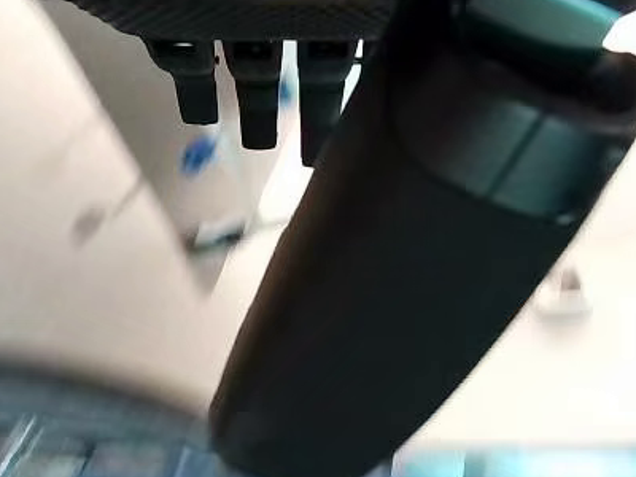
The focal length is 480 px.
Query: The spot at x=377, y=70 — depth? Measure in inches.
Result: 2.2 inches
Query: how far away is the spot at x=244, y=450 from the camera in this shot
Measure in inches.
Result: 3.0 inches
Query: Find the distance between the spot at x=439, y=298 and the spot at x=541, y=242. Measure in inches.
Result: 0.5 inches
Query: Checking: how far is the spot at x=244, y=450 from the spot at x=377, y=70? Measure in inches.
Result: 2.3 inches
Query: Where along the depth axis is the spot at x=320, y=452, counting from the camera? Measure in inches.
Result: 2.9 inches
